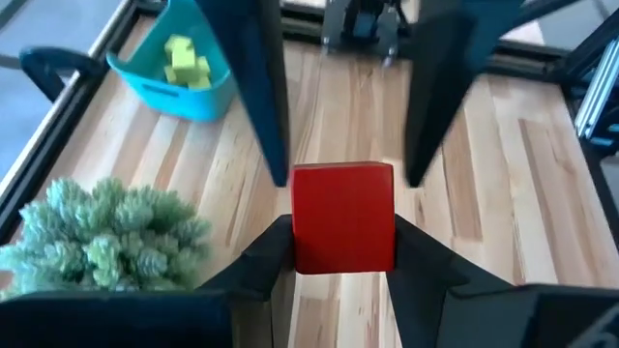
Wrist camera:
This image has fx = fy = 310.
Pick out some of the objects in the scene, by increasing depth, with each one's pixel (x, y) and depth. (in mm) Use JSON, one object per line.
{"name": "green succulent plant", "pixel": [111, 237], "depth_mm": 212}
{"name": "turquoise plastic basket", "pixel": [143, 72], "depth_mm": 429}
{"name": "yellow-green block", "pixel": [184, 64], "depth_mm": 431}
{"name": "yellow-green block", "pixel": [170, 75], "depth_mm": 445}
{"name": "yellow-green block", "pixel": [203, 82], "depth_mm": 445}
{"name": "yellow-green block", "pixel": [175, 41], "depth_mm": 452}
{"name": "yellow-green block", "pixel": [202, 64], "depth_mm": 454}

